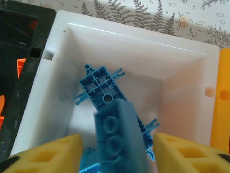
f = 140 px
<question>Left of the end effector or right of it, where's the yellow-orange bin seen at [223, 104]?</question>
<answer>From what I can see, right.</answer>
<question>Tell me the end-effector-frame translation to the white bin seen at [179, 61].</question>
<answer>To get to the white bin seen at [179, 61]: 0.051 m to the right, 0.042 m up and 0.041 m forward.</answer>
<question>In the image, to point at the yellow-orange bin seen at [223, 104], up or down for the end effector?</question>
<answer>Move the hand up.</answer>
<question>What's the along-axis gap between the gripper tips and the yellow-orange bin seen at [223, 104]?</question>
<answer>The yellow-orange bin seen at [223, 104] is 0.007 m ahead.</answer>
